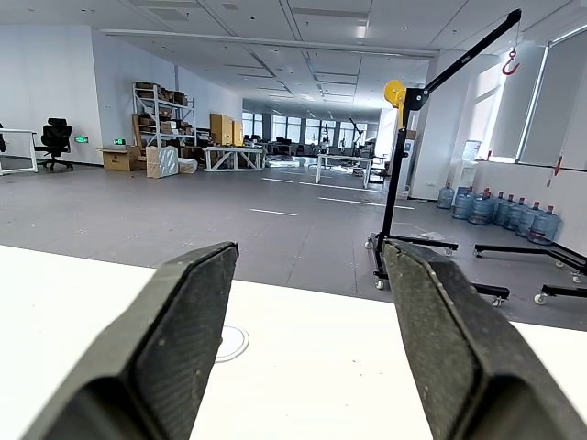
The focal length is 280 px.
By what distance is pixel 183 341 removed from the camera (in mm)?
64

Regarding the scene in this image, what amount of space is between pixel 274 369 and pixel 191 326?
0.225 meters

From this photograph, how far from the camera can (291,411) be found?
0.744 feet

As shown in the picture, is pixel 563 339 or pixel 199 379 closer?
pixel 199 379

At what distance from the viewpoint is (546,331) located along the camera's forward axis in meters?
0.357

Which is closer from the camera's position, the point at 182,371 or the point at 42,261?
the point at 182,371

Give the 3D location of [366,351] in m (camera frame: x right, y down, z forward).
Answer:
(0.067, 0.127, 0.298)

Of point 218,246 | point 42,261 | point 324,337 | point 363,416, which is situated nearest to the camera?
point 218,246

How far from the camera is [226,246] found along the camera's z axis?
0.092 m

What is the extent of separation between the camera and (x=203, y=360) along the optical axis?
0.241ft

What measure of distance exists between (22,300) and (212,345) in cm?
40.7

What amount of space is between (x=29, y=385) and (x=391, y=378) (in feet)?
1.033

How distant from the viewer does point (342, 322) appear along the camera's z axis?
0.342 metres

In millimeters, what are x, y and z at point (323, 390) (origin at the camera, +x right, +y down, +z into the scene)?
(17, 140, 247)

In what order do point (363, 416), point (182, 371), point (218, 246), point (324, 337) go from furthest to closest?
point (324, 337), point (363, 416), point (218, 246), point (182, 371)

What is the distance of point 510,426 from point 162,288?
7.5 centimetres

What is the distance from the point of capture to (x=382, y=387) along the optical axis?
0.256m

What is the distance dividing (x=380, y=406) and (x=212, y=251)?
228mm

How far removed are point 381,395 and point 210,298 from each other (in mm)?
231

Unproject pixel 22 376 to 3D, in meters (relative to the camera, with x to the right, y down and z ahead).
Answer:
(-0.242, 0.123, 0.235)

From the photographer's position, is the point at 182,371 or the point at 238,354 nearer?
the point at 182,371

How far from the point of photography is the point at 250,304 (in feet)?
1.185

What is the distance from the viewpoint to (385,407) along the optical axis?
0.774 ft
